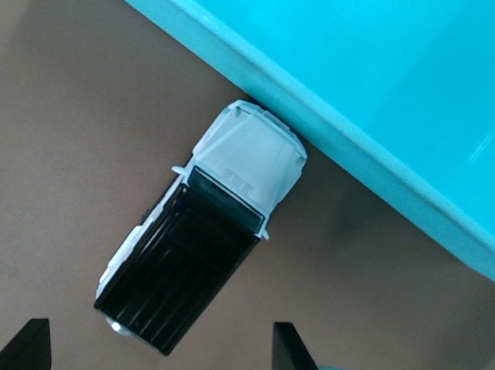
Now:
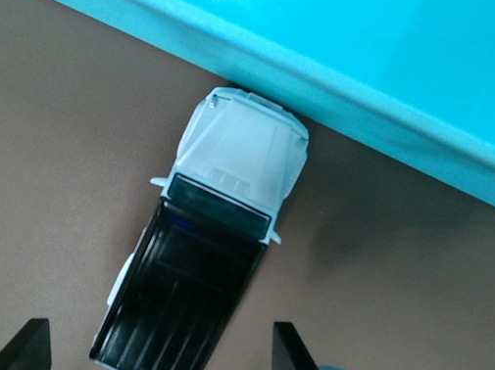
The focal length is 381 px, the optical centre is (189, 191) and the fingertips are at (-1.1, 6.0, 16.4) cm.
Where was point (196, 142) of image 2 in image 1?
[216, 143]
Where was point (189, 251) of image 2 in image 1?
[196, 232]
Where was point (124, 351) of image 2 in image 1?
[125, 306]
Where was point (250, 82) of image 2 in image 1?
[266, 101]
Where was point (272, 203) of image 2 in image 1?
[267, 205]
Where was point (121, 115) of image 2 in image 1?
[148, 104]
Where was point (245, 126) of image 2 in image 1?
[258, 138]
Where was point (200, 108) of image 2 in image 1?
[224, 115]
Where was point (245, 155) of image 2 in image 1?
[253, 162]
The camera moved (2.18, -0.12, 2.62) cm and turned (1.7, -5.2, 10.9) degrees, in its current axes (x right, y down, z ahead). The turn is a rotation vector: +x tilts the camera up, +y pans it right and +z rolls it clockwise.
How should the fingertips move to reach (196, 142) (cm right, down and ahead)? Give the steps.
Same point in image 1: (216, 143)
Lens distortion: small
Without the rotation = (216, 143) rotated by (-1.7, 5.2, -10.9) degrees = (242, 146)
Shift in x = 242 - 196 = 46 px
Pixels from centre = 242 - 189 = 53 px
Depth = (focal length * move right - pixels from centre * move ahead) / shift = (381 * 2.18 - 53 * 2.62) / 46 = (830.58 - 138.86) / 46 = 691.72 / 46 = 15.0 cm
Right of the camera = (x - centre x) * depth / focal length = (196 - 189) * 15.0 / 381 = 0.3 cm
Down from the camera = (y - centre y) * depth / focal length = (142 - 191) * 15.0 / 381 = -1.9 cm
Offset = (right, down, depth) - fingertips = (0.3, -1.9, 15.0) - (-1.1, 6.0, 16.4) = (1.4, -7.9, -1.4) cm
Between the fingers? no
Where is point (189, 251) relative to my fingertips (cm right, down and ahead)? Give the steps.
Same point in image 1: (196, 232)
Lens distortion: small
Without the rotation = (196, 232) rotated by (-1.7, 5.2, -10.9) degrees = (239, 238)
Shift in x = 239 - 189 = 50 px
Pixels from centre = 239 - 189 = 50 px
Depth = (focal length * move right - pixels from centre * move ahead) / shift = (381 * 2.18 - 50 * 2.62) / 50 = (830.58 - 131) / 50 = 699.58 / 50 = 14.0 cm
Right of the camera = (x - centre x) * depth / focal length = (189 - 189) * 14.0 / 381 = 0.0 cm
Down from the camera = (y - centre y) * depth / focal length = (251 - 191) * 14.0 / 381 = 2.2 cm
Offset = (right, down, depth) - fingertips = (0.0, 2.2, 14.0) - (-1.1, 6.0, 16.4) = (1.1, -3.8, -2.4) cm
Between the fingers? no
